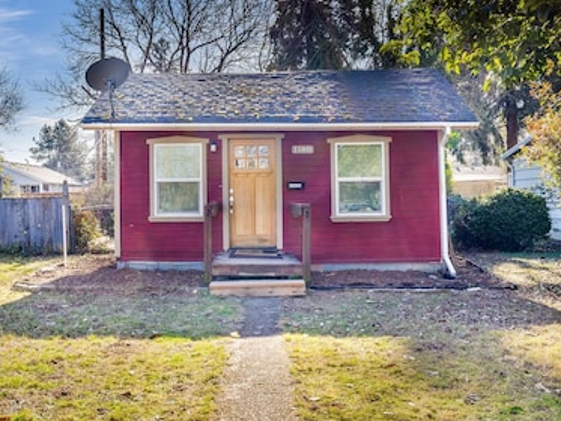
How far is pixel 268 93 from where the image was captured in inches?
409

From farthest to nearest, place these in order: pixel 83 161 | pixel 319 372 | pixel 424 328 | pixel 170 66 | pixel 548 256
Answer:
pixel 83 161 → pixel 170 66 → pixel 548 256 → pixel 424 328 → pixel 319 372

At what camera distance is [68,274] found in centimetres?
947

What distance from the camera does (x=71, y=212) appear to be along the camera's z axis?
12.5m

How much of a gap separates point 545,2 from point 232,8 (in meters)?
20.7

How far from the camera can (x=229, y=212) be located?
31.8 feet

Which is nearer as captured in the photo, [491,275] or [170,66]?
[491,275]

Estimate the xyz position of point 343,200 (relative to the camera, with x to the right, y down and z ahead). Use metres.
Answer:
(1.20, -0.20, 9.68)

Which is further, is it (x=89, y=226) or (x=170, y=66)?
(x=170, y=66)

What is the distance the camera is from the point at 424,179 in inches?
379

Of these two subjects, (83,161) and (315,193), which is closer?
(315,193)

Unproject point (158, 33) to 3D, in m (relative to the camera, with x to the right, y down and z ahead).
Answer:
(-5.58, -8.11, 22.55)

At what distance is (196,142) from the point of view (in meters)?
9.55

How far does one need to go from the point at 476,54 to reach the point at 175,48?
19891 mm

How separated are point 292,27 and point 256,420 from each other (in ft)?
64.4

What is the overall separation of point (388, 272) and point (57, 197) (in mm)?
8194

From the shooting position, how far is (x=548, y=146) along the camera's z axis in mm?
8676

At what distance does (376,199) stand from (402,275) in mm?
1494

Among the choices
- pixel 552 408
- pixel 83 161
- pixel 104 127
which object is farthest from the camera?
pixel 83 161

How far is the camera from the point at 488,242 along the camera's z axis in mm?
13449

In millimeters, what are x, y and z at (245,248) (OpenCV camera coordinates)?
(-661, 712, 9715)

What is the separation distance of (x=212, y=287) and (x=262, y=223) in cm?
205

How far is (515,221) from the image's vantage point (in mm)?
13136
